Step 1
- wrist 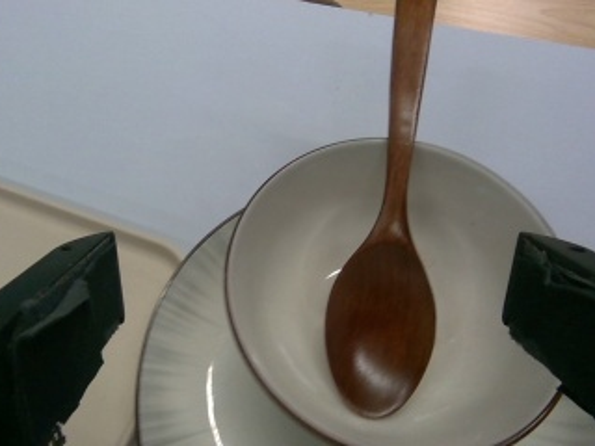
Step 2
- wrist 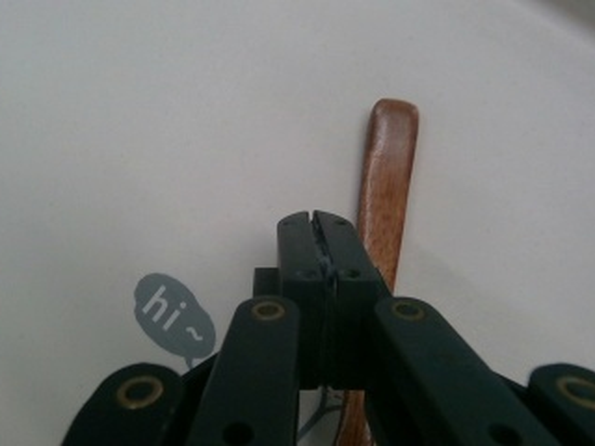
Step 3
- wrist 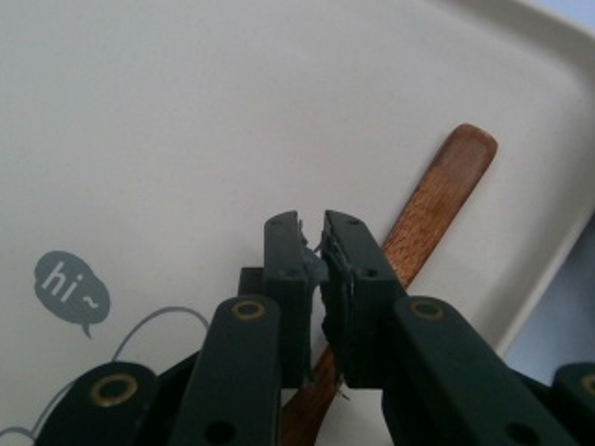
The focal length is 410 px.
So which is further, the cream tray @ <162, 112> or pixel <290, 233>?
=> cream tray @ <162, 112>
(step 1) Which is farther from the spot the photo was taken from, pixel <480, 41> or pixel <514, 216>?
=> pixel <480, 41>
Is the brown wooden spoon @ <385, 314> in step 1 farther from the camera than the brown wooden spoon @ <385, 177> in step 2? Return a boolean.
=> true
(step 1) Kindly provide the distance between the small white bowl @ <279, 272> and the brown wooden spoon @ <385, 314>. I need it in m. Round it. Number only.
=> 0.05
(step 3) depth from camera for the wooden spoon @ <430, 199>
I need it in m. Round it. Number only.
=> 0.13
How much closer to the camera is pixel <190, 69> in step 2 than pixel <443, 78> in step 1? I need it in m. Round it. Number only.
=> 0.13
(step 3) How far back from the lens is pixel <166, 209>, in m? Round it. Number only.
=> 0.14
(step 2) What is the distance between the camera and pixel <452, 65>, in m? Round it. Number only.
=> 0.15
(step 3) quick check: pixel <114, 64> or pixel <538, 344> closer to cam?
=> pixel <538, 344>
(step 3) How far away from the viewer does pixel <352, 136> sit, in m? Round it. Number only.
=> 0.15
